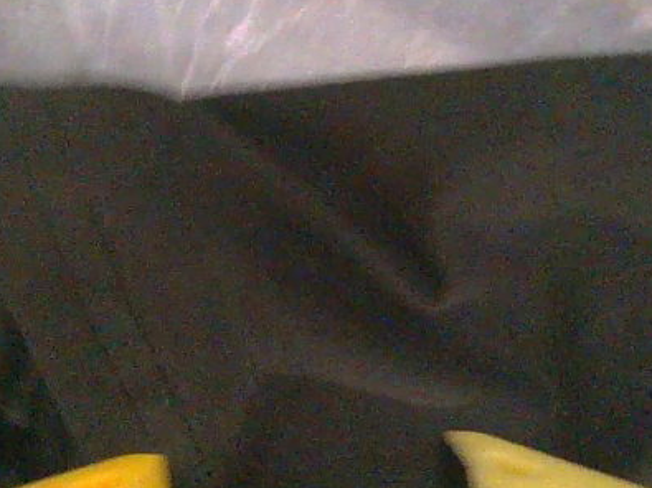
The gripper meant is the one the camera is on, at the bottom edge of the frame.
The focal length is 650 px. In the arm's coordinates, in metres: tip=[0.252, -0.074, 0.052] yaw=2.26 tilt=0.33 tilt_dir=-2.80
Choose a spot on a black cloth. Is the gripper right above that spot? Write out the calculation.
Black cloth: pixel (269, 289)
Going straight down, the gripper lands at: (278, 366)
Offset right in the image ≈ -0.001 m
Offset up in the image ≈ 0.016 m
Image right, in the arm's axes = (cos(yaw), sin(yaw)) = (cos(2.26), sin(2.26)) = (-0.636, 0.772)
Image up, in the arm's axes = (-sin(yaw), cos(yaw)) = (-0.772, -0.636)
Move = offset right × image right + offset up × image up = -0.001 × (-0.636, 0.772) + 0.016 × (-0.772, -0.636) = (-0.012, -0.011) m
New position = tip + move = (0.252, -0.074) + (-0.012, -0.011) = (0.240, -0.085) m
Distance to move = √((-0.012)² + (-0.011)²) = 0.016 m
Lined up (within 0.02 m)? 0.016 < 0.02, so yes
